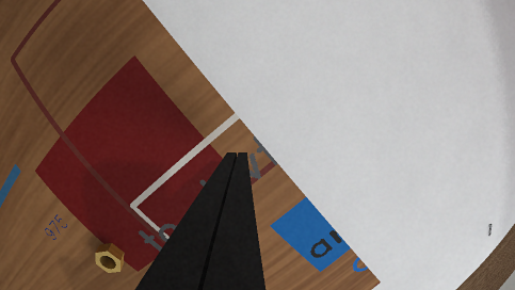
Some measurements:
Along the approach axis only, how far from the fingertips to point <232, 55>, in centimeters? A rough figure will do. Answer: approx. 3 cm
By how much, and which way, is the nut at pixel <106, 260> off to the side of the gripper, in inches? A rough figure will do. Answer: left: 3 in
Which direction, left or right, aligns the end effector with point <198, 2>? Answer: left
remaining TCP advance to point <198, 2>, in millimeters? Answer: approx. 27 mm
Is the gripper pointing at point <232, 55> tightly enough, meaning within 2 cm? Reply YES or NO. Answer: NO
